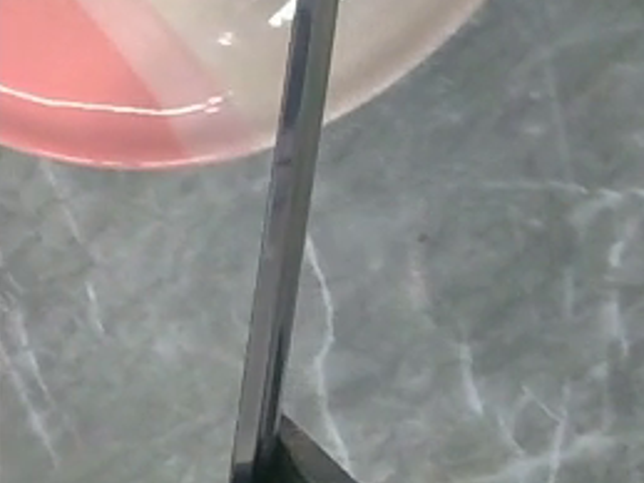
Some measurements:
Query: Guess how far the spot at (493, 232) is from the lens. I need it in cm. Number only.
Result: 28
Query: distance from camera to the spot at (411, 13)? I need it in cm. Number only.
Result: 24
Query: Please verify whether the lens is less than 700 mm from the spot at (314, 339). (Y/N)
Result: Y
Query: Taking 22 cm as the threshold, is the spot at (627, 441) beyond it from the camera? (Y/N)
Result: Y
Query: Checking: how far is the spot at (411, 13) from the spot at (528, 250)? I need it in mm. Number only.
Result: 79
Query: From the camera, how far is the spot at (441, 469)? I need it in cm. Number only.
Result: 32
